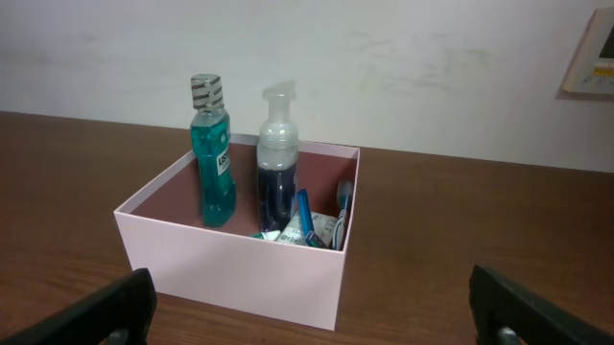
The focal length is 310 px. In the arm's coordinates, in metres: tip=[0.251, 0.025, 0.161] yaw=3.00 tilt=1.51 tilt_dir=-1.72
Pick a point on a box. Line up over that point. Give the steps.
Box: at (271, 279)
Spot straight below the gripper: below the picture
Gap right in the picture ≈ -0.022 m
Gap up in the picture ≈ 0.113 m
Picture right, in the arm's axes = (cos(yaw), sin(yaw)) = (cos(3.00), sin(3.00)) = (-0.990, 0.141)
Picture up, in the arm's axes = (-sin(yaw), cos(yaw)) = (-0.141, -0.990)
Move = gap right * picture right + gap up * picture up = -0.022 * (-0.990, 0.141) + 0.113 * (-0.141, -0.990) = (0.006, -0.115) m
New position = tip + move = (0.251, 0.025) + (0.006, -0.115) = (0.257, -0.090) m
Distance to move = sqrt(0.006^2 + (-0.115)^2) = 0.115 m
Lined up already (within 0.02 m)? 0.115 >= 0.02, so no
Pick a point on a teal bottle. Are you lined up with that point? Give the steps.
Teal bottle: at (209, 128)
Spot straight below the gripper: below the picture
Gap right in the picture ≈ -0.099 m
Gap up in the picture ≈ 0.238 m
Picture right, in the arm's axes = (cos(yaw), sin(yaw)) = (cos(3.00), sin(3.00)) = (-0.990, 0.141)
Picture up, in the arm's axes = (-sin(yaw), cos(yaw)) = (-0.141, -0.990)
Move = gap right * picture right + gap up * picture up = -0.099 * (-0.990, 0.141) + 0.238 * (-0.141, -0.990) = (0.064, -0.250) m
New position = tip + move = (0.251, 0.025) + (0.064, -0.250) = (0.315, -0.225) m
Distance to move = sqrt(0.064^2 + (-0.250)^2) = 0.258 m
Lined up (within 0.02 m)? 0.258 >= 0.02, so no
